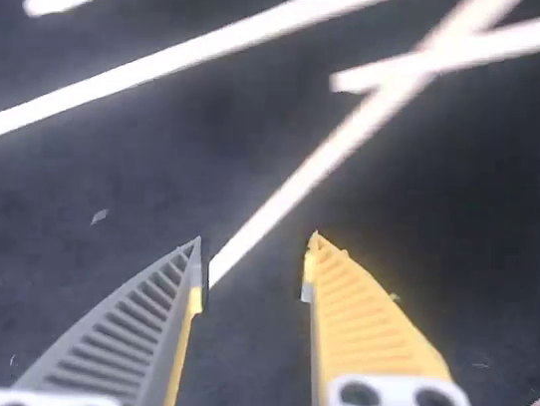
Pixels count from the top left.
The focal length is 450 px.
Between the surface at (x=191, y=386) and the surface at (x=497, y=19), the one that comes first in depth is the surface at (x=497, y=19).
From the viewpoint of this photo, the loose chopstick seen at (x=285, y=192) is 16.1 cm away.
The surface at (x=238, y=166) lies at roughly 15.6 cm from the camera.
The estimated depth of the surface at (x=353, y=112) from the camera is 15.0 cm.
